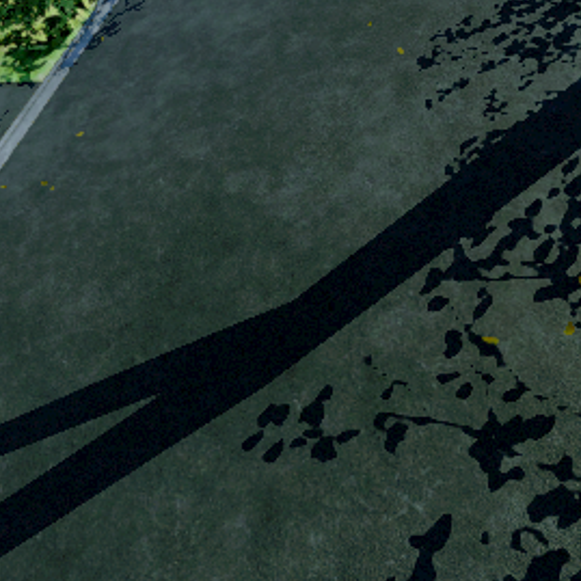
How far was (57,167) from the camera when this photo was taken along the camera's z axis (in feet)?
22.3

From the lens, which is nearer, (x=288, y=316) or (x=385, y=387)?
(x=385, y=387)

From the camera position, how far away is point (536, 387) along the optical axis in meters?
4.11

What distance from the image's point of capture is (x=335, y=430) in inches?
168

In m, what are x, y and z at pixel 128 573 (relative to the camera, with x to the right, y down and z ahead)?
(-0.98, 1.68, 4.05)

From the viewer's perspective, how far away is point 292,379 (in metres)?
4.56

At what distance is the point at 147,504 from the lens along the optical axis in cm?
428

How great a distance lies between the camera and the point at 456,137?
216 inches

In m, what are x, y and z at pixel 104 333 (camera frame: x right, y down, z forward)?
(-1.46, 0.33, 5.25)

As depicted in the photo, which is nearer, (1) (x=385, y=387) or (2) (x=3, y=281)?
(1) (x=385, y=387)

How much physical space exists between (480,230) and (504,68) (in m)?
1.74

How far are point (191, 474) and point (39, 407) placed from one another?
1.43 metres

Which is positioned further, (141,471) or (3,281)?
(3,281)

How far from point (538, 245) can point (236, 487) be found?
2.50 metres

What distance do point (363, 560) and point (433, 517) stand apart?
17.2 inches

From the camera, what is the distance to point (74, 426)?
4.79 m

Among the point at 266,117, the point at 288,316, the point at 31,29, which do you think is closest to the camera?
the point at 288,316

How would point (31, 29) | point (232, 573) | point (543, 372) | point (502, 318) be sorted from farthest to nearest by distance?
point (31, 29) → point (502, 318) → point (543, 372) → point (232, 573)

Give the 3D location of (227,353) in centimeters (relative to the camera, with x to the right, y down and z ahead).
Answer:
(-46, 44, 482)

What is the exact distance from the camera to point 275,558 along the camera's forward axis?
3.89m

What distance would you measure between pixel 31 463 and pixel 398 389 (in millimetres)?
2573

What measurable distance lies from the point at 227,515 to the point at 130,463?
2.64 ft

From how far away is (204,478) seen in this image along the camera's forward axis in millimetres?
4293
